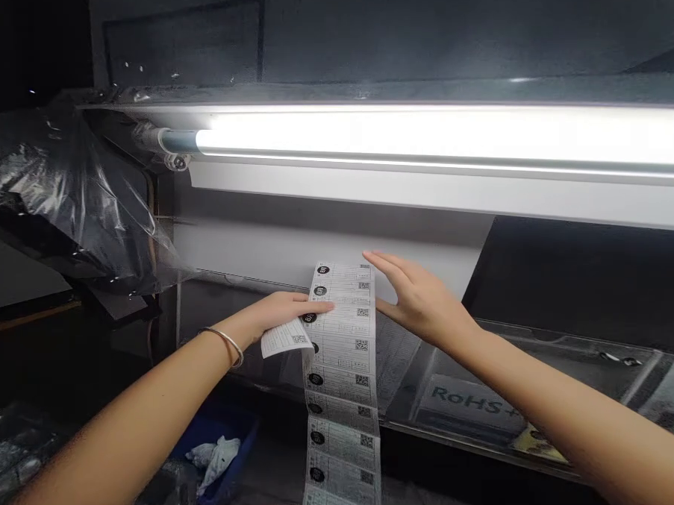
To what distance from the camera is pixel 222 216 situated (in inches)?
16.24

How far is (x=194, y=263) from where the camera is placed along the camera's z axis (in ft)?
1.425

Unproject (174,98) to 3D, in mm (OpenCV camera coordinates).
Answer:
(-136, -172, 174)

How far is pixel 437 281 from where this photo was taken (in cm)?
30.5

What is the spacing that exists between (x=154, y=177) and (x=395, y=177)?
15.40 inches

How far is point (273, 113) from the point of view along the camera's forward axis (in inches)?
6.77

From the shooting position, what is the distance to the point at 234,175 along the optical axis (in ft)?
0.870

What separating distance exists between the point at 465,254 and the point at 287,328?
316 millimetres

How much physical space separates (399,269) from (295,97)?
0.242 metres

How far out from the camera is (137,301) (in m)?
0.361

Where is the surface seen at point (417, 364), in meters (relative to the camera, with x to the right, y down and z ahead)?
(0.132, 0.256, 0.441)

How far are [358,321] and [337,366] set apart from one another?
7.5 centimetres

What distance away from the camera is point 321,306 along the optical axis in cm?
30.9

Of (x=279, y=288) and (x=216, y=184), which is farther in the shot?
(x=279, y=288)

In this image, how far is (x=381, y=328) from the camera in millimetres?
439

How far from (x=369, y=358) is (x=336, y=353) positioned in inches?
1.51

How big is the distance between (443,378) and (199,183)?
562 mm

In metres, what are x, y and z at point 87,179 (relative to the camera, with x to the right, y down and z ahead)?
(-0.260, -0.101, 0.204)

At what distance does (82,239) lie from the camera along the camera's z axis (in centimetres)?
20.7
